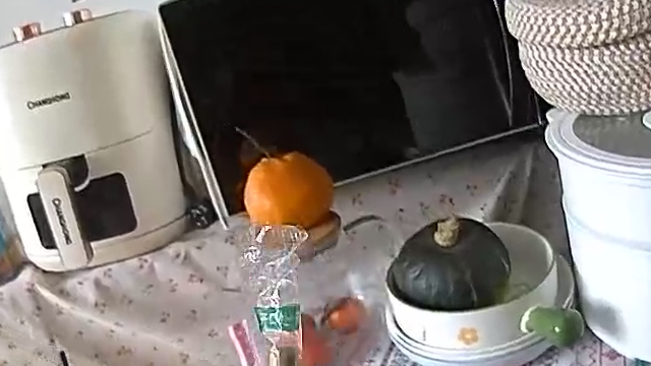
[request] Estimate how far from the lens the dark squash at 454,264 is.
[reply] approximately 50 centimeters
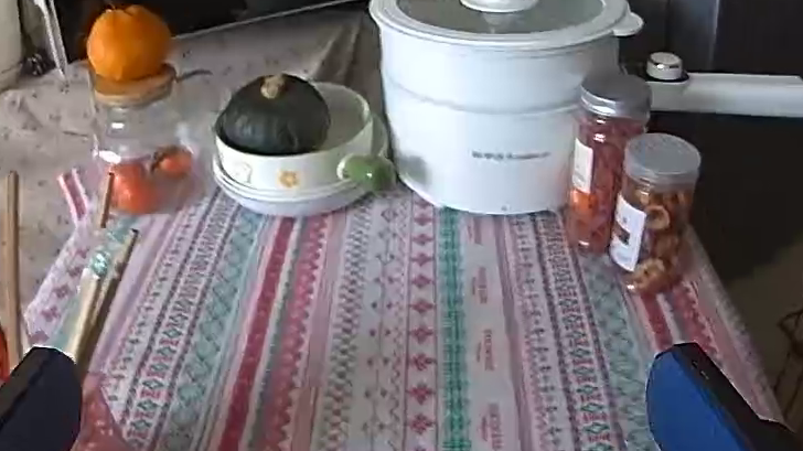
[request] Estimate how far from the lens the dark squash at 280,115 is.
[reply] approximately 61 centimeters
